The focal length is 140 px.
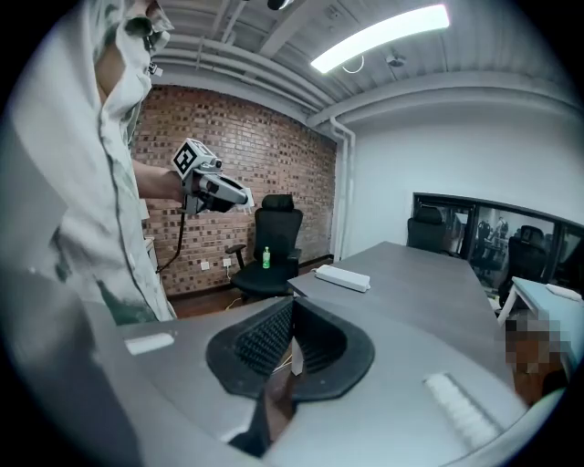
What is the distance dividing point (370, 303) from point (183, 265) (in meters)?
1.55

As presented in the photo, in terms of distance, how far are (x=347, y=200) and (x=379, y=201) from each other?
465mm

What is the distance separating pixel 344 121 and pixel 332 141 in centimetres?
59.9

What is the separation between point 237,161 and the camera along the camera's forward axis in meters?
1.31

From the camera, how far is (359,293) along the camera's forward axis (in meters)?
0.43

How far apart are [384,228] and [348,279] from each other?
5.386ft

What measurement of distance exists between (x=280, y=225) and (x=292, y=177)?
839 millimetres

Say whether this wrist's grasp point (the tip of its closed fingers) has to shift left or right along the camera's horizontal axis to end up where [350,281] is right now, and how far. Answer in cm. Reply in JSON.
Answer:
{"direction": "right", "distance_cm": 21.1}

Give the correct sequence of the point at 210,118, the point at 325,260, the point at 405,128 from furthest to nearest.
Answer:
the point at 325,260
the point at 405,128
the point at 210,118

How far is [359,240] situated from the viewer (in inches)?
79.25

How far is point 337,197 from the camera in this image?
233.4 centimetres

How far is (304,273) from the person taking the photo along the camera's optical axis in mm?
2005

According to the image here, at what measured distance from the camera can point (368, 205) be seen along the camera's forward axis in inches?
73.76

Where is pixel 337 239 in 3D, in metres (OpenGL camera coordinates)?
(0.676, -0.150, -2.132)

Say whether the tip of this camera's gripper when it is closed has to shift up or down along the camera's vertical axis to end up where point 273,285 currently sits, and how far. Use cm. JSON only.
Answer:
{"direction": "down", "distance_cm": 35.2}

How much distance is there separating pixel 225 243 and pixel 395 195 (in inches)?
85.51

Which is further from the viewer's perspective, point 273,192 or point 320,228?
point 320,228

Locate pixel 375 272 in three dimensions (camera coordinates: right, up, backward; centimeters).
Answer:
(38.7, -20.3, -59.1)

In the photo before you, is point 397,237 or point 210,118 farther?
point 397,237

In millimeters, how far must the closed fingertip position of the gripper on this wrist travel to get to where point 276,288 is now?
907

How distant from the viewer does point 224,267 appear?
1.40m

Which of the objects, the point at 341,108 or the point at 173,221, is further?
the point at 341,108

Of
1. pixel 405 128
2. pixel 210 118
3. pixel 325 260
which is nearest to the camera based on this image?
pixel 210 118

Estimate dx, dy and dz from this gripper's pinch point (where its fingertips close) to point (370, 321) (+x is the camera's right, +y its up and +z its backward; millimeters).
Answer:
(210, -194, -198)

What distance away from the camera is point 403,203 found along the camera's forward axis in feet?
4.91

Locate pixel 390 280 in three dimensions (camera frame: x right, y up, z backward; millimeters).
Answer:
(411, -218, -506)

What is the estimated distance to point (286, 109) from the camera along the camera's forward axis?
4.928ft
